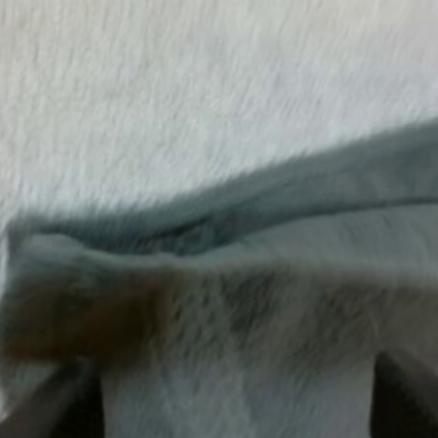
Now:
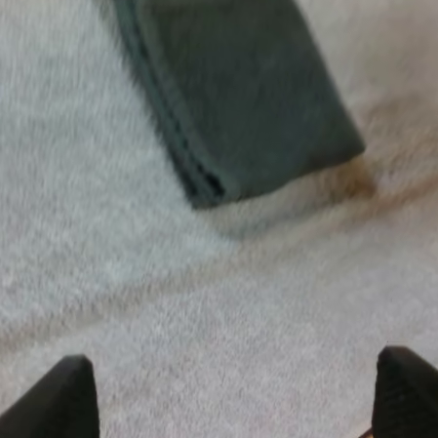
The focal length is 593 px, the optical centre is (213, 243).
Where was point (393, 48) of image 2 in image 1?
out of view
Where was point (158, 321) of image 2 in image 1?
out of view
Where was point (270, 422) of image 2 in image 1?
out of view
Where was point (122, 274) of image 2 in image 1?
out of view
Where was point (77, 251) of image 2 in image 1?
out of view
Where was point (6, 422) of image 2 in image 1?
on the gripper
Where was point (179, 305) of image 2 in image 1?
out of view
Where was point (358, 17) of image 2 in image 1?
out of view
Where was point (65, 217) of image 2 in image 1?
out of view
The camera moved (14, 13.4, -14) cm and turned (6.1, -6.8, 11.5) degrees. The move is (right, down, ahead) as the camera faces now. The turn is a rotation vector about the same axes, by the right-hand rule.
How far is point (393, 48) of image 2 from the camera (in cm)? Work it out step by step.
Match in image 1: out of view, so can't triangulate
Depth by eye: about 49.1 cm
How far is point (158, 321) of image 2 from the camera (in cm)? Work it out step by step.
Match in image 1: out of view, so can't triangulate
Depth by eye: about 32.9 cm
